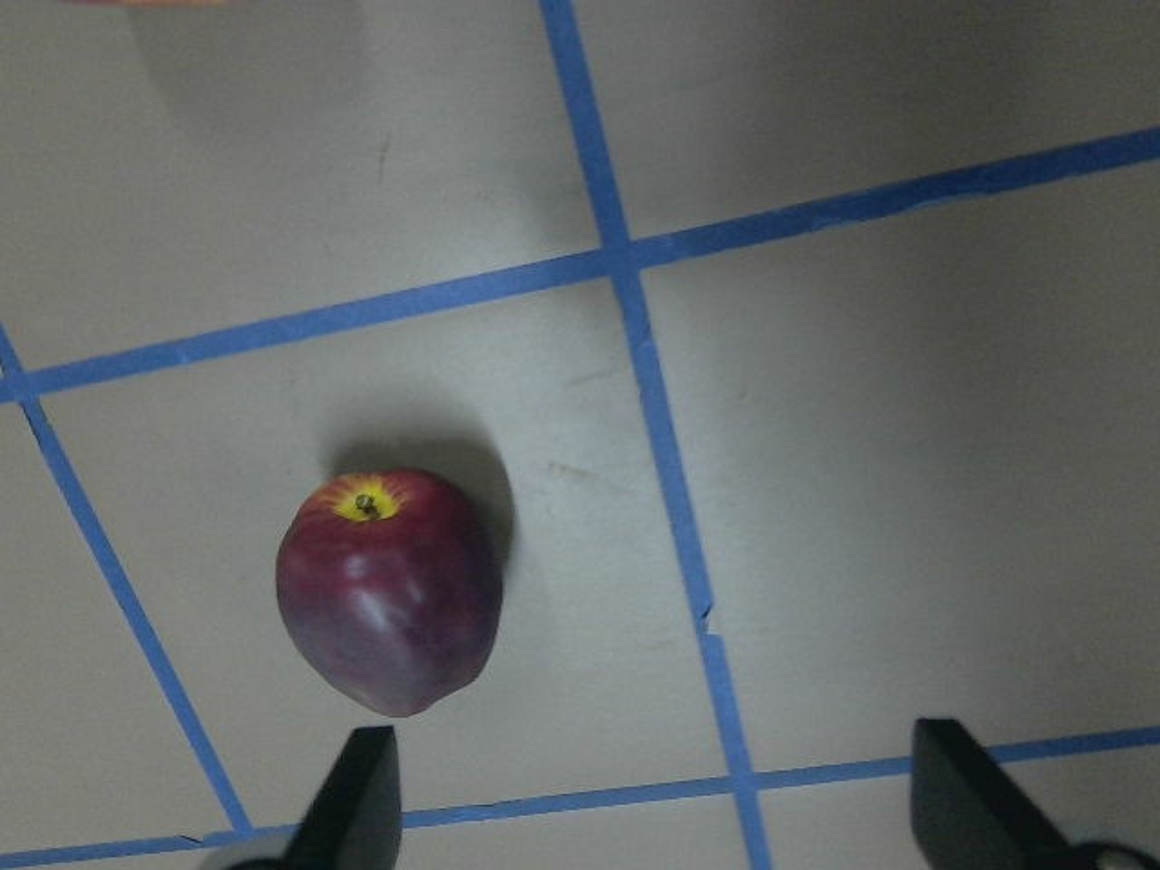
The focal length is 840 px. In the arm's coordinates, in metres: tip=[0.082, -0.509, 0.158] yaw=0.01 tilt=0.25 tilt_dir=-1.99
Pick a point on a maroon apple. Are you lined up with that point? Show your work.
Maroon apple: at (386, 589)
Going straight down, the gripper lands at: (665, 447)
Offset right in the image ≈ -0.089 m
Offset up in the image ≈ -0.028 m
Image right, in the arm's axes = (cos(yaw), sin(yaw)) = (cos(0.01), sin(0.01)) = (1.000, 0.010)
Image up, in the arm's axes = (-sin(yaw), cos(yaw)) = (-0.010, 1.000)
Move = offset right × image right + offset up × image up = -0.089 × (1.000, 0.010) + (-0.028) × (-0.010, 1.000) = (-0.089, -0.029) m
Goal = tip + move = (0.082, -0.509) + (-0.089, -0.029) = (-0.007, -0.538) m
Distance to move = √((-0.089)² + (-0.029)²) = 0.094 m
Lined up (within 0.02 m)? 0.094 ≥ 0.02, so no
